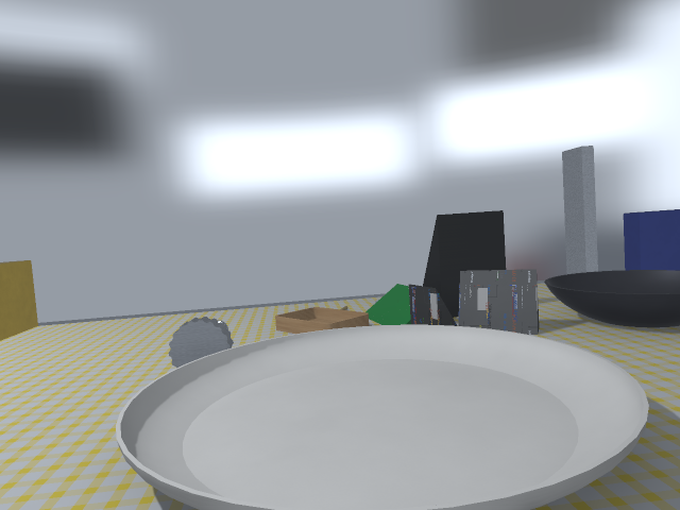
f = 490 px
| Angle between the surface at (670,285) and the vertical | 42 degrees |
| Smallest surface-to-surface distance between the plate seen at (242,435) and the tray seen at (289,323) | 2.9 inches |
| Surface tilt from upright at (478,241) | 0 degrees |
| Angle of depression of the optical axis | 4 degrees |
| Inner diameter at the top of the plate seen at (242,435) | 10.6 inches |
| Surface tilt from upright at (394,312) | 56 degrees |
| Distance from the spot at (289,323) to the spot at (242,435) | 10.7 inches |
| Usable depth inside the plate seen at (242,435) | 0.8 inches |
